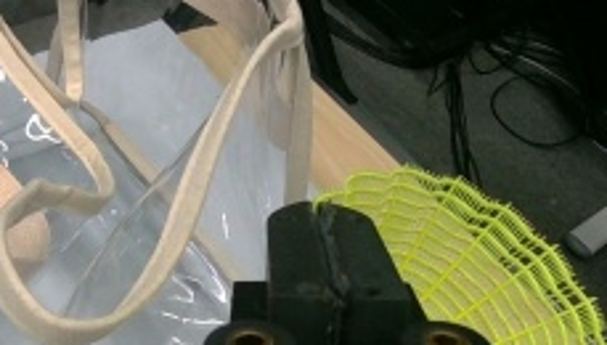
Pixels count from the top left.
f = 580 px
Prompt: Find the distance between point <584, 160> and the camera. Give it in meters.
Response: It's 1.563 meters away.

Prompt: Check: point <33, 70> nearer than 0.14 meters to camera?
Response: No

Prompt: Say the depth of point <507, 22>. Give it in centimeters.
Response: It's about 180.9 centimeters away.

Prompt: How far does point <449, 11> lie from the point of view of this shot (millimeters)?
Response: Close to 1590 millimeters.

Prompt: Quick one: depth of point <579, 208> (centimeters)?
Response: 144.3 centimeters from the camera.

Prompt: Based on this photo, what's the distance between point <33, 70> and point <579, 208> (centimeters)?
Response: 141.5 centimeters

